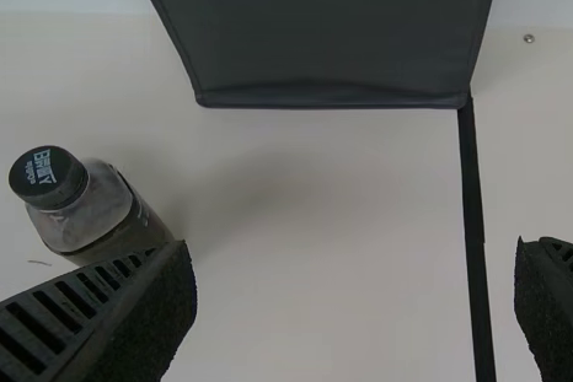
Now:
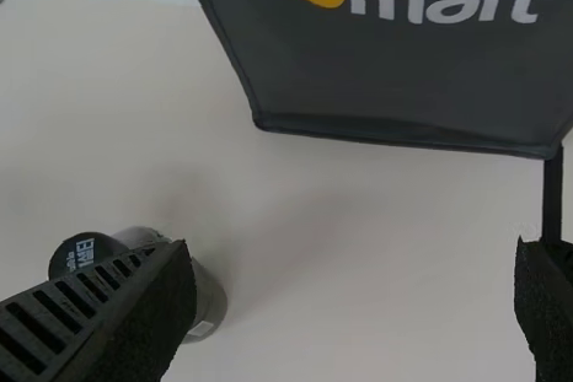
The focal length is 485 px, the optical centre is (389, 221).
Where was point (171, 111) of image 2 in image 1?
[118, 99]
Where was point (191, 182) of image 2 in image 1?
[140, 156]
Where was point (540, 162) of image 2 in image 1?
[453, 112]
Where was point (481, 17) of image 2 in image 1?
out of view
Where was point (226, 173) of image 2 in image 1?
[173, 146]
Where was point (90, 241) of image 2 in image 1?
[46, 152]
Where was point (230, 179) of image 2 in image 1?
[177, 150]
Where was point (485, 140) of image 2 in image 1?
[402, 95]
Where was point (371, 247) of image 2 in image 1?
[310, 193]
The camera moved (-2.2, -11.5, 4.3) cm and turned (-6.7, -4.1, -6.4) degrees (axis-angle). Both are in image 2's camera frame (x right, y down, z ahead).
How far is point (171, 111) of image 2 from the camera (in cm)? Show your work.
Same point in image 1: (118, 99)
Lens distortion: small
Without the rotation = (118, 99) rotated by (6.7, 4.1, 6.4) degrees = (170, 14)
Shift in y = 14 − 111 = -97 px
Pixels from centre = 14 − 221 = -207 px
Depth = (focal length × move down − pixels from centre × move ahead) ÷ shift = (485 × (-11.5) − (-207) × 4.3) ÷ (-97) = (-5577.5 − (-890.1)) ÷ (-97) = -4687.4 ÷ (-97) = 48.3 cm
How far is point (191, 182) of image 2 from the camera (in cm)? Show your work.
Same point in image 1: (140, 156)
Lens distortion: small
Without the rotation = (140, 156) rotated by (6.7, 4.1, 6.4) degrees = (188, 75)
Shift in y = 75 − 182 = -107 px
Pixels from centre = 75 − 221 = -146 px
Depth = (focal length × move down − pixels from centre × move ahead) ÷ shift = (485 × (-11.5) − (-146) × 4.3) ÷ (-107) = (-5577.5 − (-627.8)) ÷ (-107) = -4949.7 ÷ (-107) = 46.3 cm
